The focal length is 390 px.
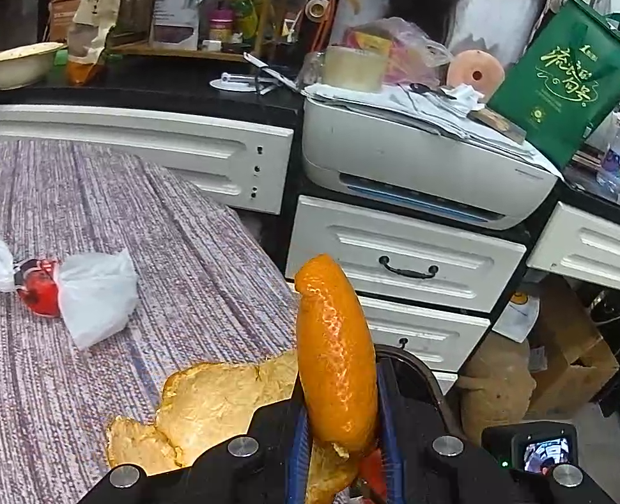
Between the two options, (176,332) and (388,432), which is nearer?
(388,432)

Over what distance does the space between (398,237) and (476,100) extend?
0.922ft

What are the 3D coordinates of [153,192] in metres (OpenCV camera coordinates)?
(-0.159, -0.061, 0.372)

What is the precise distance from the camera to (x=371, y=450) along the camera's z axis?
94 mm

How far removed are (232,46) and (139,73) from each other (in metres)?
0.19

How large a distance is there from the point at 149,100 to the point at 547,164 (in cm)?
64.4

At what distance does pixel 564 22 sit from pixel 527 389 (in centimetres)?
87.2

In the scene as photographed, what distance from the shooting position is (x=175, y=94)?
55.4 centimetres

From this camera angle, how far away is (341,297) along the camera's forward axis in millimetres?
101

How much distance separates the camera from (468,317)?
0.74m

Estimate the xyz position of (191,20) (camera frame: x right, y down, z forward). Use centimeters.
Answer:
(-24.3, -45.6, 65.7)

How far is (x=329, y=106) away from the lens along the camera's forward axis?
1.684 feet

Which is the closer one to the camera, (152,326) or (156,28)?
(152,326)

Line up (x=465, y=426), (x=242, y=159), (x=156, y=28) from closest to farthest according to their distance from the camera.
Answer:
(x=242, y=159)
(x=156, y=28)
(x=465, y=426)

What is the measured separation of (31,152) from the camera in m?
0.41

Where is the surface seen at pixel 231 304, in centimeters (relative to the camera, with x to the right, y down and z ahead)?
(-5.5, 3.6, 26.7)

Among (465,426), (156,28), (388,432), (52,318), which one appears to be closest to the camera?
(388,432)

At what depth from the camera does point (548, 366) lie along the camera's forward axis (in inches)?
36.93

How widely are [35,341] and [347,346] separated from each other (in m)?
0.22

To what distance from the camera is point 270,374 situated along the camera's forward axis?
12.1 centimetres

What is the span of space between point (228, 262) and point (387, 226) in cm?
39.6

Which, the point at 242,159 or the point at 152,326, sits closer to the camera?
the point at 152,326

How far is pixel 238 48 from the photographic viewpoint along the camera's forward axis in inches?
26.73
